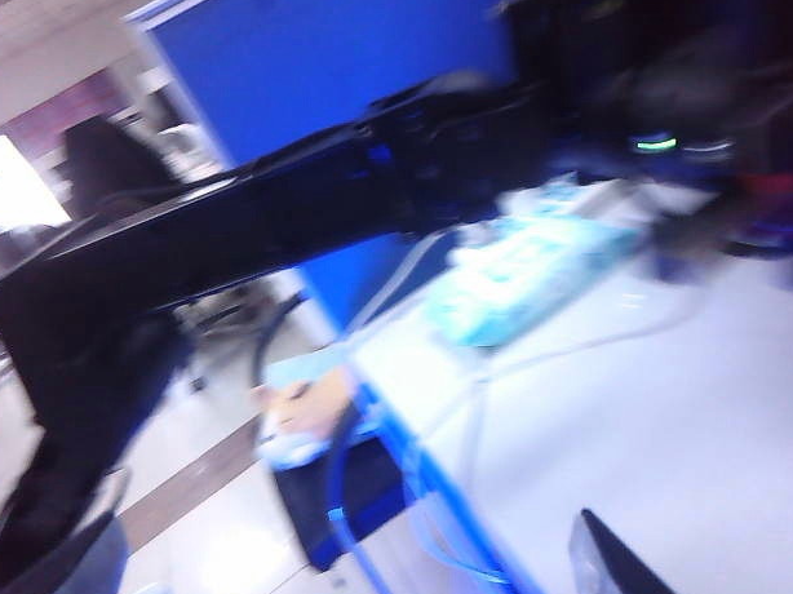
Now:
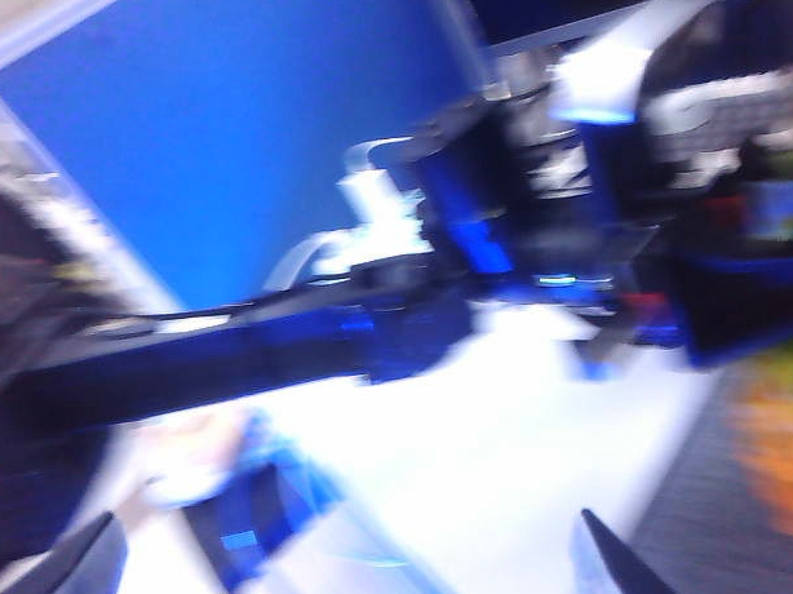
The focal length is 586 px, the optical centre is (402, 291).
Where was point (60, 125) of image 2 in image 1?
[215, 82]
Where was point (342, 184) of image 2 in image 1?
hidden
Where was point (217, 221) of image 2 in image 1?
hidden
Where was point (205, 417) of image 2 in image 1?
[305, 384]
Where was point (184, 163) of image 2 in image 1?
hidden
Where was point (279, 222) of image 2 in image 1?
hidden
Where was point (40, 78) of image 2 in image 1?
[202, 31]
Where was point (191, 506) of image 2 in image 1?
[282, 468]
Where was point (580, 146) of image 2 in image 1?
moved
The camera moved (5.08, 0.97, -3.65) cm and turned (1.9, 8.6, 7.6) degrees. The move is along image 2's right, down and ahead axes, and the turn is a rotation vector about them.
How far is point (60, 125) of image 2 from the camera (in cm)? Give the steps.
Same point in image 1: (215, 82)
Lens distortion: small
With the camera's turn undone = (215, 82) rotated by (-1.9, -8.6, -7.6) degrees = (88, 125)
Shift in x = 88 - 60 = 28 px
Pixels from centre = 88 - 402 = -314 px
Depth = (focal length × move right - pixels from centre × move ahead) / shift = (586 × 5.08 - (-314) × (-3.65)) / 28 = (2976.88 - 1146.1) / 28 = 1830.78 / 28 = 65.4 cm
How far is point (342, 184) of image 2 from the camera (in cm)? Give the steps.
Same point in image 1: hidden, so can't triangulate
Depth ≈ 87.6 cm
